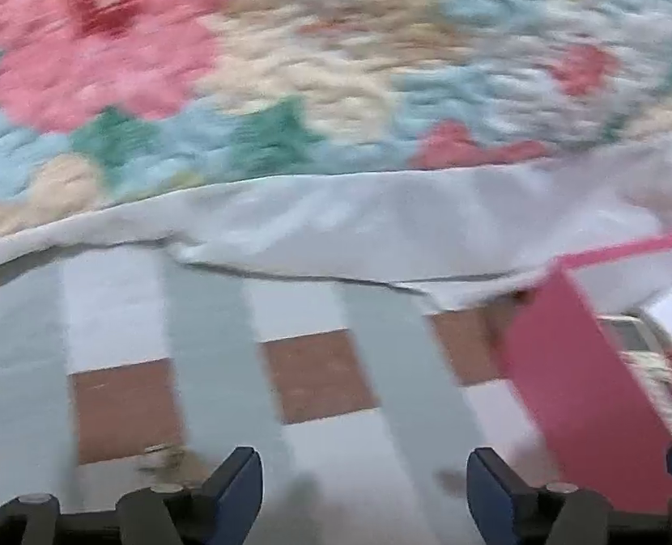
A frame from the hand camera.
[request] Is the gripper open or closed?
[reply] The gripper is open, with its two fingers spread apart.
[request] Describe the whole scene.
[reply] A colourful floral quilt with a pale border lies across the top of the view, above a surface patterned with grey-green and white stripes and brown rectangles. A pink box with some items in it sits at the right edge. Dark gripper fingers reach in along the bottom, and a small blurry brownish object is near the left one.
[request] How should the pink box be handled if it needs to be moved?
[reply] Grip it gently by a side wall and keep it level so the things inside don't spill.
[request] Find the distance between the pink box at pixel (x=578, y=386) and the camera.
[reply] 36.9 centimetres
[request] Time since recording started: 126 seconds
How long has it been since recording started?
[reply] 126 seconds
